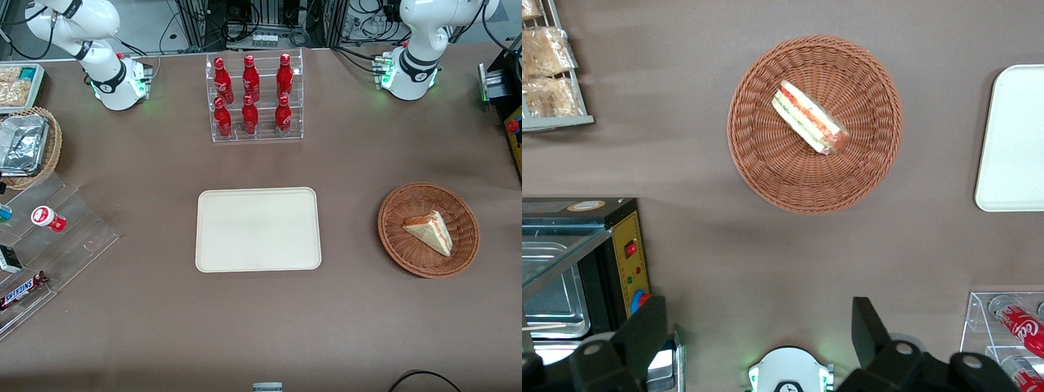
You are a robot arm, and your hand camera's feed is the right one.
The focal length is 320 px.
The z-distance from the camera to the basket @ (765, 155) is 23.2 inches.
In the wrist camera image, pointing straight at the basket @ (765, 155) requires the gripper to move up.
